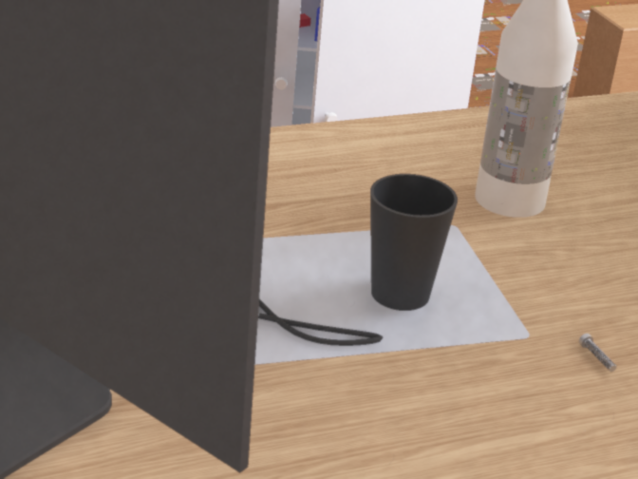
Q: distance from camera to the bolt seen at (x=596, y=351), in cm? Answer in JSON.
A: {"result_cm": 111.4}
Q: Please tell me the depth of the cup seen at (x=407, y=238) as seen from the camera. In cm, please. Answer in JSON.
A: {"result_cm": 110.7}
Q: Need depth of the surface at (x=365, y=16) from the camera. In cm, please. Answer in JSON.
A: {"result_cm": 253.5}
